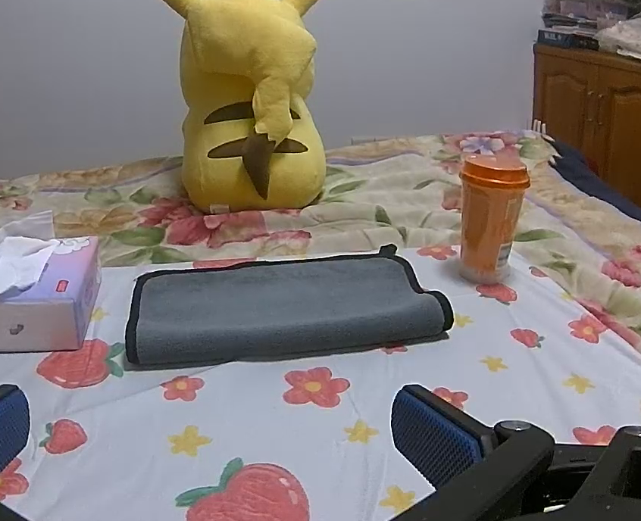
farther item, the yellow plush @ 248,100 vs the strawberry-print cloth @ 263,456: yellow plush
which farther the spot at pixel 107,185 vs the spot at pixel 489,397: spot at pixel 107,185
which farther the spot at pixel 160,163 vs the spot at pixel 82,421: spot at pixel 160,163
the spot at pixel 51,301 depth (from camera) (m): 0.454
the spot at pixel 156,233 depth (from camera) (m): 0.787
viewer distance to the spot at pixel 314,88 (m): 1.874
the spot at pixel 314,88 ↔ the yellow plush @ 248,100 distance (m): 1.096
